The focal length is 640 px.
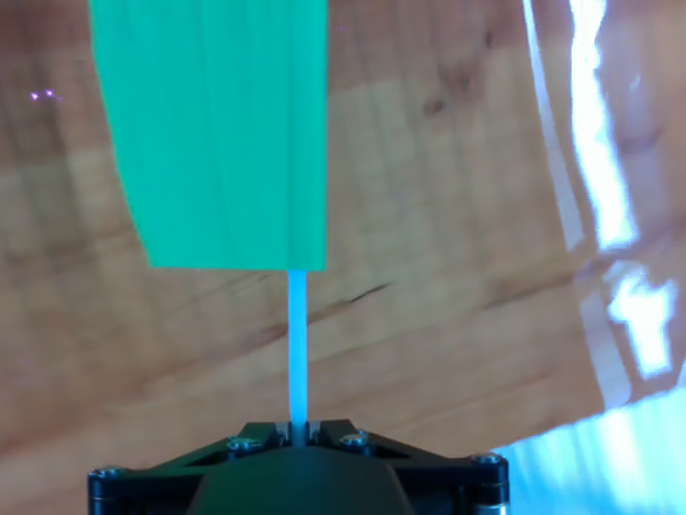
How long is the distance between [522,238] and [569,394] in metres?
0.19

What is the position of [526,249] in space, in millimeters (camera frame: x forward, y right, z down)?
(740, 206, -9)

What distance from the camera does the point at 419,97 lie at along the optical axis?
2.290ft

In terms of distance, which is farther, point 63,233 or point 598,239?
point 598,239

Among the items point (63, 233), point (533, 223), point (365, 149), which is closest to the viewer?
point (63, 233)

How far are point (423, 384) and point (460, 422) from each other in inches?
2.56

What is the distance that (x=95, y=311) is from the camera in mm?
654

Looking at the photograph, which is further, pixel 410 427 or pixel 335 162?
pixel 410 427

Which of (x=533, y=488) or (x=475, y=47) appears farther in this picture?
(x=533, y=488)

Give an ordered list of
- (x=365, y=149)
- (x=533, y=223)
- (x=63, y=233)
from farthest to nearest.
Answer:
(x=533, y=223), (x=365, y=149), (x=63, y=233)

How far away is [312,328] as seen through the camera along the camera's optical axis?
0.70 meters

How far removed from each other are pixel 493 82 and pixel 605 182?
173 mm

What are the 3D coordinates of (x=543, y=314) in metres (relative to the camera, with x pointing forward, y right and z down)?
(0.752, 0.228, 0.064)

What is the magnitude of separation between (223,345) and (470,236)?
0.973 ft

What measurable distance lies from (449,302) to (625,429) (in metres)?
0.27

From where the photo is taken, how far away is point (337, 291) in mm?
703

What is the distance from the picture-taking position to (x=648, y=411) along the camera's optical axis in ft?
2.60

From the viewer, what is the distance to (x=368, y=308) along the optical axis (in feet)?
2.33

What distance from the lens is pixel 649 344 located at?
0.78 meters

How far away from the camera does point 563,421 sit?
0.77 metres

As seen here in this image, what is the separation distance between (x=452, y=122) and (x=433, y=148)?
0.111ft

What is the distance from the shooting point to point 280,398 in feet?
2.31

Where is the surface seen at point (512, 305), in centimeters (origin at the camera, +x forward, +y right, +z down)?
(74.4, 19.1, 5.4)
